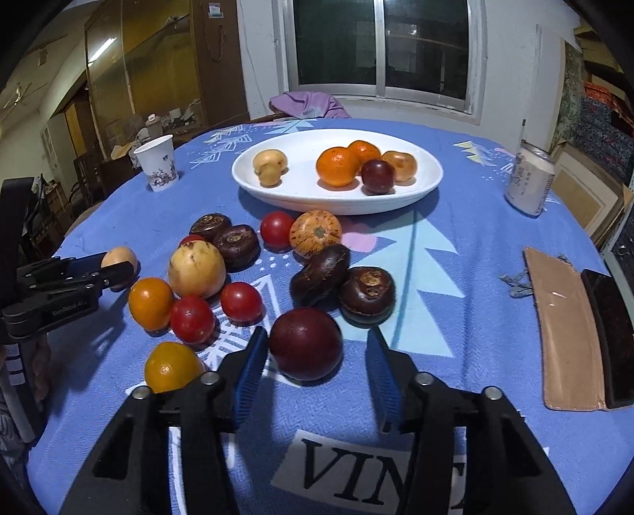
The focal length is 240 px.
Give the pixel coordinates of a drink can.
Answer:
(529, 180)

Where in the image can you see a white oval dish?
[420, 190]

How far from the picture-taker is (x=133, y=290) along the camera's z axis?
13.9 cm

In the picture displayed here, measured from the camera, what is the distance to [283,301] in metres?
0.170

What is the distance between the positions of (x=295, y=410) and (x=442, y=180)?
0.328 metres

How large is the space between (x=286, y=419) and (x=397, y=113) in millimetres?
1446

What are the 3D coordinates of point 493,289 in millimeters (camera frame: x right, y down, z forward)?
(139, 15, 158)

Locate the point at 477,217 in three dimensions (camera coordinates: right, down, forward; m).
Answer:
(0.182, -0.061, 0.233)

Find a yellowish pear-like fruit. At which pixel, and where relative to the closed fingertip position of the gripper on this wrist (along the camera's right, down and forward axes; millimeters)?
[197,269], offset (-81, -37, 17)

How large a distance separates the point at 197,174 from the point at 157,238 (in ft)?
0.582

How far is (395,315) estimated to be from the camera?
15.5 cm

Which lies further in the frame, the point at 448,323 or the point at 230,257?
the point at 230,257

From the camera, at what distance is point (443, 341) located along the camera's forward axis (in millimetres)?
137

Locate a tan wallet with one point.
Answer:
(564, 329)

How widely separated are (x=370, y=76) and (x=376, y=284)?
149.8cm

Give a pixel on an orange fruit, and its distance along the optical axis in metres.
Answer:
[150,303], 0.137 metres

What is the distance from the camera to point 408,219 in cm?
23.0

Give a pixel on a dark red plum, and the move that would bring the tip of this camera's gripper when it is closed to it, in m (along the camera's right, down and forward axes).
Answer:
[306,344], offset (-0.007, -0.002, -0.018)

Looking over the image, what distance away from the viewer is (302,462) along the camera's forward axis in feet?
0.309

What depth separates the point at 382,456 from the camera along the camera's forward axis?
0.303ft

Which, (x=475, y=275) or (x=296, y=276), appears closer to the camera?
(x=296, y=276)

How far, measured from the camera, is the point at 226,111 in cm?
108.6
